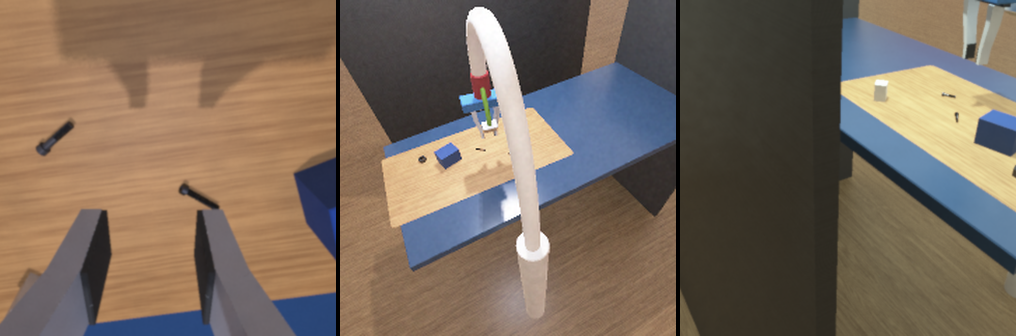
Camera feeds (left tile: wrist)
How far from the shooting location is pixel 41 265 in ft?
0.839

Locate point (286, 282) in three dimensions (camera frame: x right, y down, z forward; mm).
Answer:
(121, 116, 280)

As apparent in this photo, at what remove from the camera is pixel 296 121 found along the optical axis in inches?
8.03

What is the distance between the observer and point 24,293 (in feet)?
0.788

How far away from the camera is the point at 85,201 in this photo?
0.744 feet

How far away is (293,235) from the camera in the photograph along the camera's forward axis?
0.829 ft

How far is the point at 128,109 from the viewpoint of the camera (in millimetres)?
194

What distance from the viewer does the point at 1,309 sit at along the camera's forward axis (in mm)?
279

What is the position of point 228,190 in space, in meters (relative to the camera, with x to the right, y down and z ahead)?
(0.050, 0.019, 0.228)

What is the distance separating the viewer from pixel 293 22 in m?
0.174

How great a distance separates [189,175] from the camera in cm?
22.0
